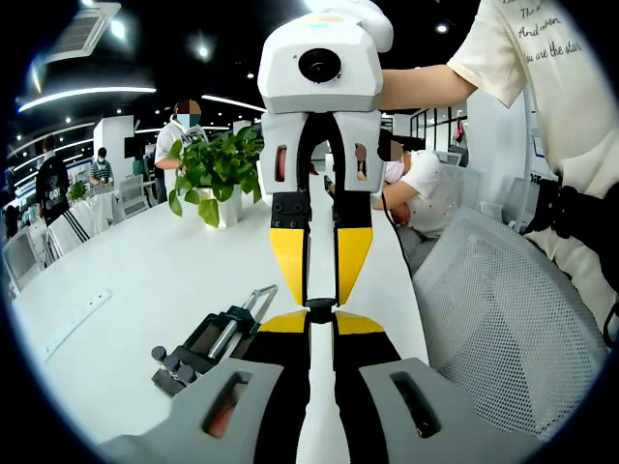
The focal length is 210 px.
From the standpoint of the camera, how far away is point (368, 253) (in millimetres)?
448

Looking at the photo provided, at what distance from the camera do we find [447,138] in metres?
3.325

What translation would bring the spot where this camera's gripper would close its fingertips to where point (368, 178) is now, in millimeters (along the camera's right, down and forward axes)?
(28, -87, 8)

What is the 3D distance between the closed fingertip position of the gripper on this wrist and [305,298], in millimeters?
18

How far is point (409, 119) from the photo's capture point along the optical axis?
4.964 m

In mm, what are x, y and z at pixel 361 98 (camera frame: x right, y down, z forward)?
(28, -81, 111)

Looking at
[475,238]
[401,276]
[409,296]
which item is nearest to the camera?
[475,238]

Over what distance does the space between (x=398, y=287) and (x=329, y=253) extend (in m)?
0.176

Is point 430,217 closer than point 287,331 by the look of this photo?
No

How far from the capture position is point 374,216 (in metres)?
0.676

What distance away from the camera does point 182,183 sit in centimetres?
50.6

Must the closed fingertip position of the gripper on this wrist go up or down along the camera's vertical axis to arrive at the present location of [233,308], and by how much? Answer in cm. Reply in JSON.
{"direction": "down", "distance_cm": 4.9}

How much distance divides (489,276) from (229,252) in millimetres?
506

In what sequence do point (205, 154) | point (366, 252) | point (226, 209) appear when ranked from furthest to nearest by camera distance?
point (226, 209) > point (205, 154) > point (366, 252)

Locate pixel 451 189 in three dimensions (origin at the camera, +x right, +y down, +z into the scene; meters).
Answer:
(0.642, -0.165, 0.822)

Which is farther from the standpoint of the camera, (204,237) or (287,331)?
(204,237)

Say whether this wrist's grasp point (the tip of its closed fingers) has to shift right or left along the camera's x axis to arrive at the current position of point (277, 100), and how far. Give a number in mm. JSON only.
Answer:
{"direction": "left", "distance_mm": 29}

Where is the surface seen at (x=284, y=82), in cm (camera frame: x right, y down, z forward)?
(-1.9, -8.6, 10.1)

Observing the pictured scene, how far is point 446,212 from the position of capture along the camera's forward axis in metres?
0.852

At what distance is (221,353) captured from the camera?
181mm

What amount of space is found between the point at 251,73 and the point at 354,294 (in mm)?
5008

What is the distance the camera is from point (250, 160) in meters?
0.550

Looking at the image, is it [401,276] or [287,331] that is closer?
[287,331]

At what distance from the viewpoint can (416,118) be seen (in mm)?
4805

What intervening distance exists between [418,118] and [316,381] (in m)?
6.137

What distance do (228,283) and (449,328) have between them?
1.222 feet

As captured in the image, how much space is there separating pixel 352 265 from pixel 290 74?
0.120 m
